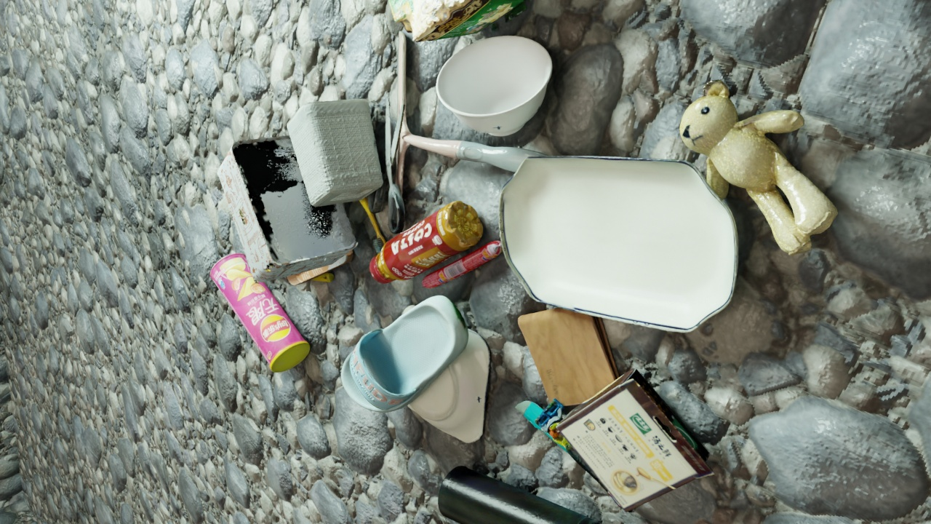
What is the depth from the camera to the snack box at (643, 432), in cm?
67.2
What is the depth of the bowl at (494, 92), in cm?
69.0
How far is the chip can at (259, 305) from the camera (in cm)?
110.9
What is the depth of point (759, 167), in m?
0.513
